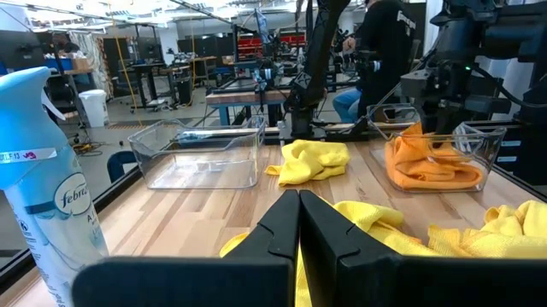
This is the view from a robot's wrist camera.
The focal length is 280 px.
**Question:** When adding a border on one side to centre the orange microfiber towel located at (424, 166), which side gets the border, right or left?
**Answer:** right

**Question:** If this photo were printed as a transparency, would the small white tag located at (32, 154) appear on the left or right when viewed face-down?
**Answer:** right

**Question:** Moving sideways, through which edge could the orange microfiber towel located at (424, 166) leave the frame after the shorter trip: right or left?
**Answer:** right

